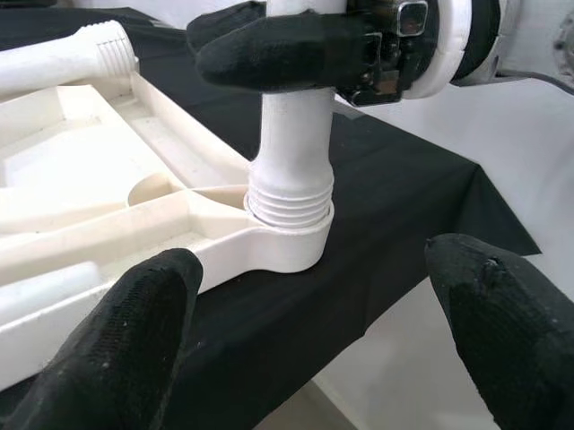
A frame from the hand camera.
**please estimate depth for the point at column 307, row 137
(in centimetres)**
19.5 cm.

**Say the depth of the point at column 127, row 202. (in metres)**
0.235 m.

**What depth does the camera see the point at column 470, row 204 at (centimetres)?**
39.6 cm.

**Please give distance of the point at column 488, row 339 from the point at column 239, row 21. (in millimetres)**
156 mm.

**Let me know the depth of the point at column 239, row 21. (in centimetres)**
16.2 cm.

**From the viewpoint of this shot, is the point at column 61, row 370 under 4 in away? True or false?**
True.

